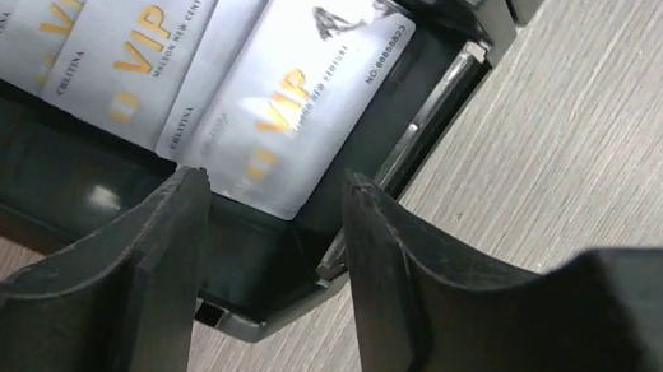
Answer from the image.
Prompt: If this photo were placed immediately to the left of another photo, would the whitish credit card at [120, 69] be closer to the join than to this photo's outer edge? Answer in JSON.
Response: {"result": "no"}

Prompt: If the gripper were lined up over the pale printed credit card at [327, 42] but meant to reach the whitish credit card at [120, 69], which way should it shift in the image, left or right? Answer in JSON.
Response: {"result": "left"}

